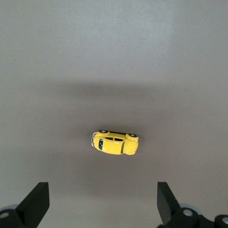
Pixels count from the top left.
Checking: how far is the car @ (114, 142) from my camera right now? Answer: about 40.7 cm
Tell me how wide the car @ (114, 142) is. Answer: about 5.0 cm
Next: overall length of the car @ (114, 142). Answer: about 10.9 cm
